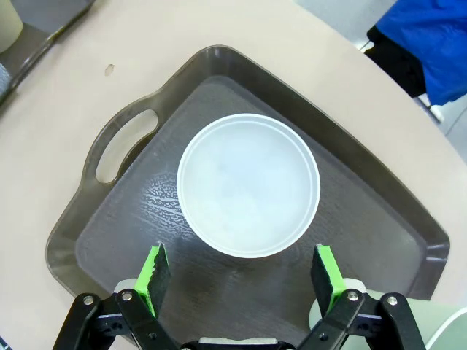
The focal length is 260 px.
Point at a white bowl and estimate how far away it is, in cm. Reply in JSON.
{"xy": [248, 186], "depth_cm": 24.6}
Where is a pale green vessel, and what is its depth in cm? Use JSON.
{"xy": [441, 324], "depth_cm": 9.8}
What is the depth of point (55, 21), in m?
0.25
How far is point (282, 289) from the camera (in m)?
0.24
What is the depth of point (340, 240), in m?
0.26
